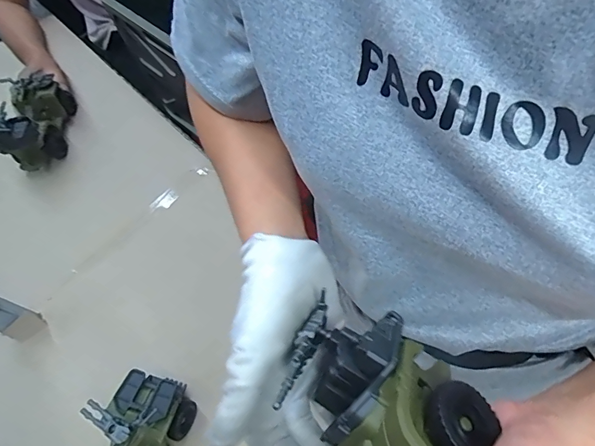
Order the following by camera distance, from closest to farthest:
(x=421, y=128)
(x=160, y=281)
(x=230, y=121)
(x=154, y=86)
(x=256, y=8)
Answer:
(x=421, y=128), (x=256, y=8), (x=230, y=121), (x=160, y=281), (x=154, y=86)

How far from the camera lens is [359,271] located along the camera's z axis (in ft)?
0.996

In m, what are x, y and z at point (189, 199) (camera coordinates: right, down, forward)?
(-0.193, -0.042, 0.741)

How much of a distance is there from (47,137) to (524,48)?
867mm

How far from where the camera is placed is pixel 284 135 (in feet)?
0.802

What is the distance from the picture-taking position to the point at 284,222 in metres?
0.302

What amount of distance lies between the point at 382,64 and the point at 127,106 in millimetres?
1061

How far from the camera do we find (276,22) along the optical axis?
21.4 centimetres

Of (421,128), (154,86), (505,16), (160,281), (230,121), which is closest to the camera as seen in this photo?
(505,16)

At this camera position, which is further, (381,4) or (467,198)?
(467,198)

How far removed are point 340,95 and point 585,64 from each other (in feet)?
0.362

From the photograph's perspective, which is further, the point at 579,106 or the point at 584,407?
the point at 584,407

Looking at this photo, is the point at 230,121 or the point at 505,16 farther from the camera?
the point at 230,121

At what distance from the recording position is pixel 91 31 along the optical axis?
1316mm

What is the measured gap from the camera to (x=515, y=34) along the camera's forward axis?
0.158 m

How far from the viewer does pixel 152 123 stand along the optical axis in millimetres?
1157

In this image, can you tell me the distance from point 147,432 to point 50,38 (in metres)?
1.063

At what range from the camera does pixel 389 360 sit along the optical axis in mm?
225

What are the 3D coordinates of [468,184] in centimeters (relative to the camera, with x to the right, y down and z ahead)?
(8.5, -1.9, 19.2)

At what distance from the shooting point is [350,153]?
21.8 cm

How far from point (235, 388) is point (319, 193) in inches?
4.93

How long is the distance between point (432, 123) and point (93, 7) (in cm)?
142.3

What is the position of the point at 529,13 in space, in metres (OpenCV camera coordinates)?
(0.092, -0.083, 0.151)
